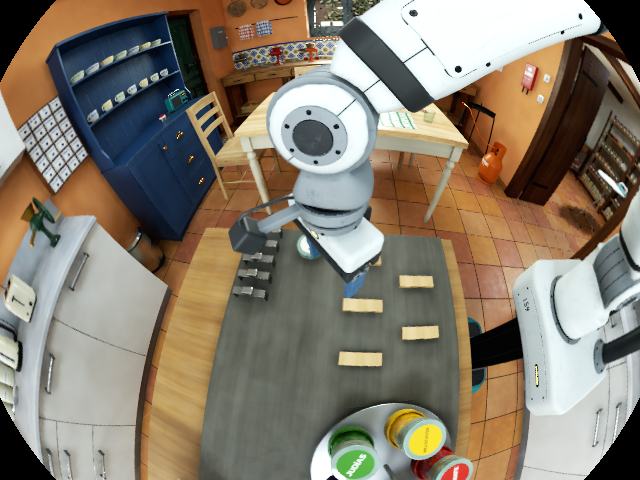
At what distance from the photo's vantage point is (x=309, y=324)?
0.351 m

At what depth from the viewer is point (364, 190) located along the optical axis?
15.7cm

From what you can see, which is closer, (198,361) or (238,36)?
(198,361)

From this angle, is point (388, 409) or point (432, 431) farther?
point (388, 409)

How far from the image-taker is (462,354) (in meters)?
0.299

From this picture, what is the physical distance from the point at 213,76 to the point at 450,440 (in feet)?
12.114

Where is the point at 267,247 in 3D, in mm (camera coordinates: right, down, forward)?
(-112, 16, 449)

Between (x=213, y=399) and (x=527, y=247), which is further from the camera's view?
(x=527, y=247)

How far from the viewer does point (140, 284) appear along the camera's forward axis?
3.276ft

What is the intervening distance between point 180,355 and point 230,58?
3893 mm

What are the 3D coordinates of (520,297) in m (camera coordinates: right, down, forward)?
(0.436, 0.125, 0.311)

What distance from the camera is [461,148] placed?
3.326 ft

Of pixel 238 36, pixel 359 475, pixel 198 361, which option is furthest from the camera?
pixel 238 36

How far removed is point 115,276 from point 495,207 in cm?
314.2

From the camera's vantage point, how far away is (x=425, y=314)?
0.344m

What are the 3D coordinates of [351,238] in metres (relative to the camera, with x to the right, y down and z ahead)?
(0.029, -0.001, 0.196)

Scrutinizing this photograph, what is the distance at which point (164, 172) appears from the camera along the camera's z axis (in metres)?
1.322

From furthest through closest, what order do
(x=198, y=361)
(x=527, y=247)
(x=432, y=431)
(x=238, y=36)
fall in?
(x=238, y=36) > (x=527, y=247) > (x=198, y=361) > (x=432, y=431)

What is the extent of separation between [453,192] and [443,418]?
82.66 inches

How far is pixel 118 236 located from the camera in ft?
4.078

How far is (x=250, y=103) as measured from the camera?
2928mm

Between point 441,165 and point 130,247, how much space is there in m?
3.102

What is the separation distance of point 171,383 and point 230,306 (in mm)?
217
